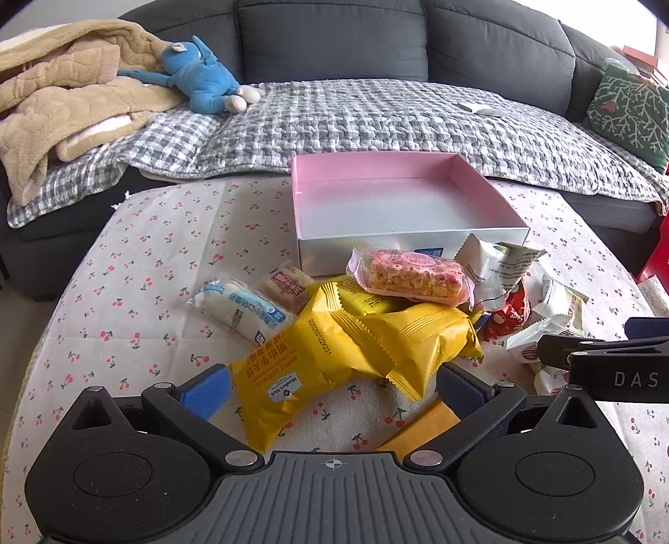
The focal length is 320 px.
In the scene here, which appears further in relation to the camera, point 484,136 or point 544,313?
point 484,136

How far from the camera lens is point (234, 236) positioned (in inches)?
14.40

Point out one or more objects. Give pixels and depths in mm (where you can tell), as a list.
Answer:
- white-blue roll packet (239,310): 261 mm
- empty pink box (402,205): 404 mm
- blue plush toy (199,78): 614 mm
- pink cereal bar (413,274): 225 mm
- beige blanket (59,95)
- checked cover (377,120): 490 mm

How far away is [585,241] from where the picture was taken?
0.368m

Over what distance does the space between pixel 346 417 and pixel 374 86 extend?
2.613ft

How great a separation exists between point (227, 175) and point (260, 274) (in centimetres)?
24.1

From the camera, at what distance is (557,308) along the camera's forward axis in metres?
0.256

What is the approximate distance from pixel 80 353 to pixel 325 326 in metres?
0.264

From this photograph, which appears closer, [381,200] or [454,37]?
[381,200]

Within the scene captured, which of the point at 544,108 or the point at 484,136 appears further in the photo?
the point at 544,108

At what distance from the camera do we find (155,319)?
275 millimetres

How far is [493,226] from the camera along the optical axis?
36.7 cm

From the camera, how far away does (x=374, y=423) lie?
0.207 metres

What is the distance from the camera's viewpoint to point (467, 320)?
22.1cm

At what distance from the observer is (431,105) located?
0.560 m

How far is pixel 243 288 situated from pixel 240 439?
0.128 m

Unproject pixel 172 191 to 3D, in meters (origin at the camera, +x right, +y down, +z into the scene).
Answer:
(-0.259, -0.131, 0.448)

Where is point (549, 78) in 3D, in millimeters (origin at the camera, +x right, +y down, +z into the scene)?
(744, -692, 758)
